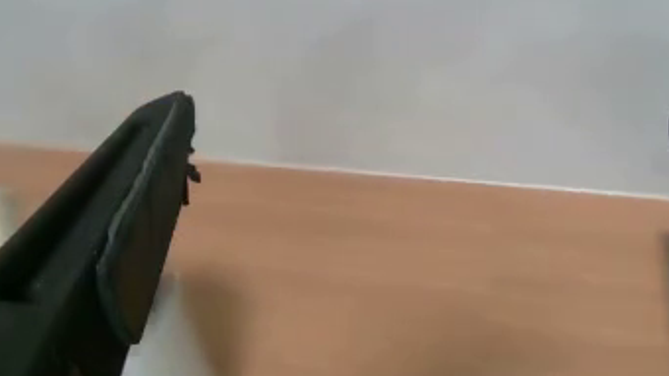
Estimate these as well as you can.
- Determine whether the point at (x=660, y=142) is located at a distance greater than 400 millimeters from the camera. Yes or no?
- yes
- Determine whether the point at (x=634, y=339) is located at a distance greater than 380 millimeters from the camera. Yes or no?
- yes
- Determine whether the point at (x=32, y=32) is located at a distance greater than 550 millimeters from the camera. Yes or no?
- yes
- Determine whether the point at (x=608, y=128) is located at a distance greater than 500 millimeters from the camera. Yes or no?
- yes
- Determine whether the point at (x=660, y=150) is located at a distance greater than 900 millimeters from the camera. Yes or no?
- no
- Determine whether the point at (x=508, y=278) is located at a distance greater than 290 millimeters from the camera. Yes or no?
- yes
